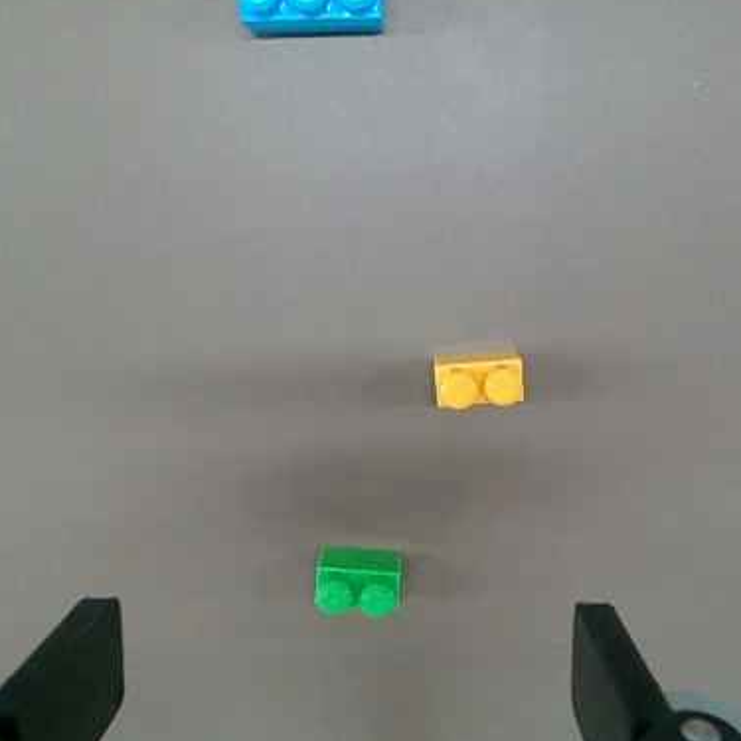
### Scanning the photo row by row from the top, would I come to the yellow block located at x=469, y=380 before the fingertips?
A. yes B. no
A

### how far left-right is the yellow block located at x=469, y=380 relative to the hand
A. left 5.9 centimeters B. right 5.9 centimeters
B

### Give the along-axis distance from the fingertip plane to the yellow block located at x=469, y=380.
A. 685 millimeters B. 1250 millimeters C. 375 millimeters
C

